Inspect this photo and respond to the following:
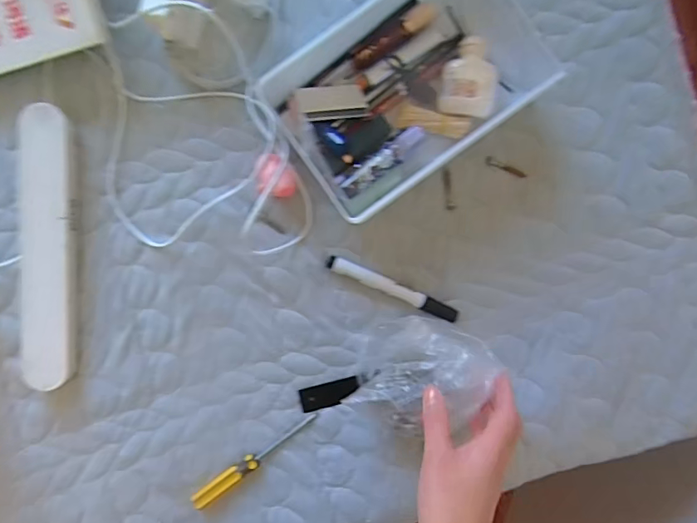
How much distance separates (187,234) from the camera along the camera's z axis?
450 mm

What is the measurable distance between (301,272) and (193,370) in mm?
143

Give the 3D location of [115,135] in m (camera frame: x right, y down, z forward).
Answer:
(-0.220, -0.118, 0.445)

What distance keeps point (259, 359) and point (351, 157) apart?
0.702 ft

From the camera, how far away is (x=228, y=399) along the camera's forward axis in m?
0.461

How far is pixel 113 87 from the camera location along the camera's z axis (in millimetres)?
439

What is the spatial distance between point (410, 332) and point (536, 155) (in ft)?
0.687

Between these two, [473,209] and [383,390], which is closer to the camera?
[383,390]

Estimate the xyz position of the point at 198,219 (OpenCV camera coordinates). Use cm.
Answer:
(-14.2, -4.0, 44.8)

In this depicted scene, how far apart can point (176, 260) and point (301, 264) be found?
12.1 centimetres

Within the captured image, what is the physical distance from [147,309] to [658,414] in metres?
0.510

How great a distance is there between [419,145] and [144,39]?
26.9 centimetres

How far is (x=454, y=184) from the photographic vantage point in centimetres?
46.3

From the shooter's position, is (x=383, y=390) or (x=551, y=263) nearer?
(x=383, y=390)

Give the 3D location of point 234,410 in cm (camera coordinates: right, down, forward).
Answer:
(-11.2, 14.6, 46.1)

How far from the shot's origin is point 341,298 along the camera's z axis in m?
0.459

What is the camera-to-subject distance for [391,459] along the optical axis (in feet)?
1.487

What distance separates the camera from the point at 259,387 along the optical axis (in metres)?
0.461

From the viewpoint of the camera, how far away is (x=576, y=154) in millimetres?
463

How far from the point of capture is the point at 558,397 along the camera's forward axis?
45.8 centimetres
